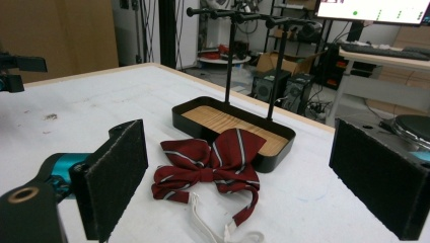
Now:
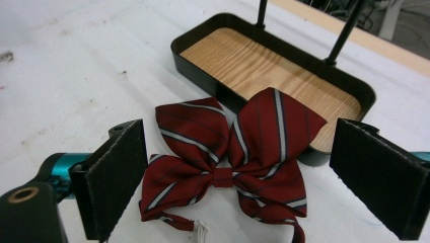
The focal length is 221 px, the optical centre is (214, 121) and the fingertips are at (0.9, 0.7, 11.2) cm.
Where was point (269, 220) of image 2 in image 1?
[236, 189]
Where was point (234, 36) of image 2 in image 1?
[211, 110]
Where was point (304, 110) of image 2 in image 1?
[253, 136]
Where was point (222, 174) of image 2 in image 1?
[206, 171]
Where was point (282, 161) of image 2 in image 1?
[243, 163]
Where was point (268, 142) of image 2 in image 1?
[234, 153]
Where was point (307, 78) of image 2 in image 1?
[257, 130]
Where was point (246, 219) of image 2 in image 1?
[222, 199]
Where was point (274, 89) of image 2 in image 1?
[236, 128]
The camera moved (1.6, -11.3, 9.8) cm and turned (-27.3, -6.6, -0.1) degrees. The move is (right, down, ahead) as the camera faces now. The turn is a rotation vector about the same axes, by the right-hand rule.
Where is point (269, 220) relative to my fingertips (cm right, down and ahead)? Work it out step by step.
Match in image 1: (236, 189)
Lens distortion: small
Corrected for the turn = (236, 189) rotated by (27.3, 6.6, 0.1) degrees = (262, 81)
Shift in y = 81 − 220 = -139 px
Pixels from centre = 81 − 121 = -40 px
Depth = (focal length × move down − pixels from centre × move ahead) / shift = (221 × (-11.3) − (-40) × 9.8) / (-139) = (-2497.3 − (-392)) / (-139) = -2105.3 / (-139) = 15.1 cm
Right of the camera = (x − centre x) × depth / focal length = (269 − 214) × 15.1 / 221 = 3.8 cm
Down from the camera = (y − centre y) × depth / focal length = (220 − 121) × 15.1 / 221 = 6.8 cm
From the fingertips = (right, down, depth) − fingertips = (3.8, 6.8, 15.1) − (0.9, 0.7, 11.2) = (2.9, 6.1, 3.9) cm
Would closing now pinch that exact spot? no
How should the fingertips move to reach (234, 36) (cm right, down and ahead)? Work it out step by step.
Match in image 1: (211, 110)
Lens distortion: small
Corrected for the turn = (211, 110) rotated by (27.3, 6.6, 0.1) degrees = (239, -8)
Shift in y = -8 − 36 = -44 px
Pixels from centre = -8 − 121 = -129 px
Depth = (focal length × move down − pixels from centre × move ahead) / shift = (221 × (-11.3) − (-129) × 9.8) / (-44) = (-2497.3 − (-1264.2)) / (-44) = -1233.1 / (-44) = 28.0 cm
Right of the camera = (x − centre x) × depth / focal length = (234 − 214) × 28.0 / 221 = 2.5 cm
Down from the camera = (y − centre y) × depth / focal length = (36 − 121) × 28.0 / 221 = -10.8 cm
From the fingertips = (right, down, depth) − fingertips = (2.5, -10.8, 28.0) − (0.9, 0.7, 11.2) = (1.6, -11.5, 16.8) cm
Would closing now pinch that exact spot? no
